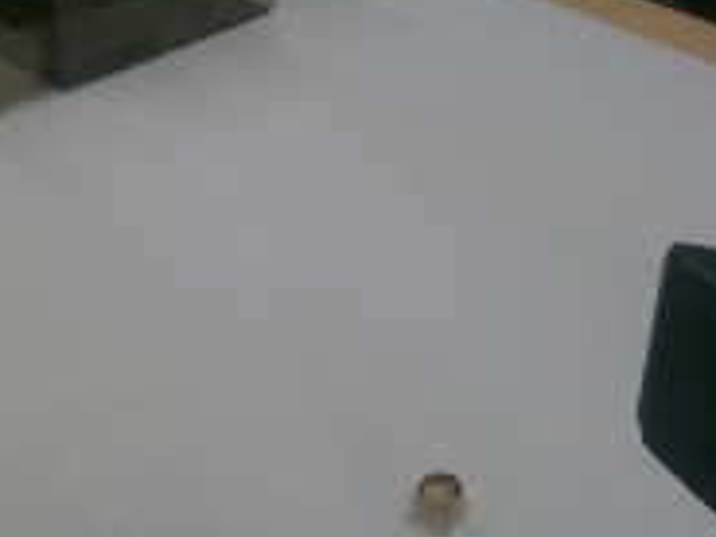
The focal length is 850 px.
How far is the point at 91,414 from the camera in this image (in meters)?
0.226

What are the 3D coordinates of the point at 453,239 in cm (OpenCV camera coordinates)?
(3.2, -1.0, 30.8)

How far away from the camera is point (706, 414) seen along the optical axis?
94 mm

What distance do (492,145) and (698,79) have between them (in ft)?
0.426

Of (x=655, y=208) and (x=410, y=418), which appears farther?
(x=655, y=208)

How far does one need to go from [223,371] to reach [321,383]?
28mm

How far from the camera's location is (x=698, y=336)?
94 mm

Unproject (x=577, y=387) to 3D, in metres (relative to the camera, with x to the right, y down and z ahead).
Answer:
(0.061, 0.034, 0.261)

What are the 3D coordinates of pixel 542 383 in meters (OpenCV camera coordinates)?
(0.051, 0.033, 0.260)

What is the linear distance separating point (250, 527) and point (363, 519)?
2.8 cm

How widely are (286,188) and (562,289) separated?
0.336 feet

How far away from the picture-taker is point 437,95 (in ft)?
1.273

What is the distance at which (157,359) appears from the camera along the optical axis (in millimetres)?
244

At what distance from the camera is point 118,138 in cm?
33.2

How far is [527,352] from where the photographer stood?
27.0 cm

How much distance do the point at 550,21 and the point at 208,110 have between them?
0.670 feet

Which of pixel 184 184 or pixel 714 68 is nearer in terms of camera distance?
pixel 184 184

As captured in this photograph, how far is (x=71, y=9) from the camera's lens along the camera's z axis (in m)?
0.333

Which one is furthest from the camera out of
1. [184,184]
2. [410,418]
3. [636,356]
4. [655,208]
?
[655,208]

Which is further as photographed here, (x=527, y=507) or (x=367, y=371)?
(x=367, y=371)

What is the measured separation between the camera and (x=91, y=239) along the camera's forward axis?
0.282m

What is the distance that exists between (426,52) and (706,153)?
0.427 feet

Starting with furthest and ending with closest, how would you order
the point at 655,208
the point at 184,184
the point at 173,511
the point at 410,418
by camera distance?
the point at 655,208 > the point at 184,184 > the point at 410,418 > the point at 173,511
